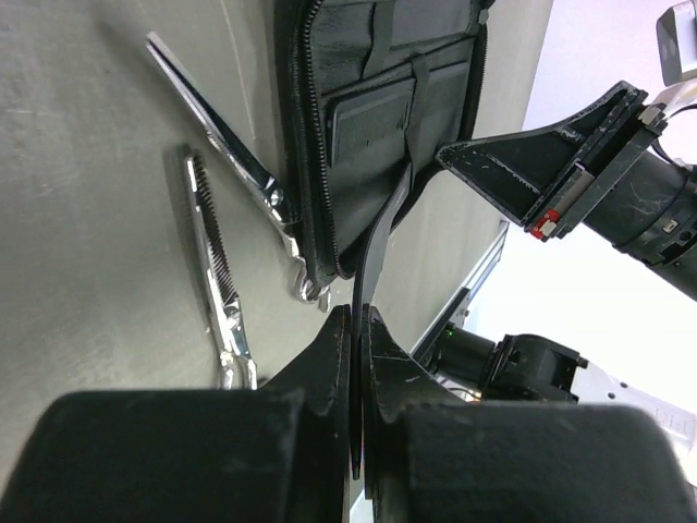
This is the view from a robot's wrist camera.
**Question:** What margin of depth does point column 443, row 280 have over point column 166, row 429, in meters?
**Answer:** Roughly 0.449 m farther from the camera.

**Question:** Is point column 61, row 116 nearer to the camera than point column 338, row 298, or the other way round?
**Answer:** Point column 61, row 116 is in front.

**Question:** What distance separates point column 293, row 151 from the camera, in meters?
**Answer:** Estimated at 0.169 m.

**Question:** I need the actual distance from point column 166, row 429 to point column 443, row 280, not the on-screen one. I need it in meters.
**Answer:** roughly 0.463 m

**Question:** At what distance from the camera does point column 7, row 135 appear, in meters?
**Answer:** 0.093 m.

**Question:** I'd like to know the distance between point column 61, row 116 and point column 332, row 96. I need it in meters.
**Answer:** Around 0.099 m, point to point.

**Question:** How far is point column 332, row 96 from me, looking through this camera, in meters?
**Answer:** Its depth is about 0.172 m.

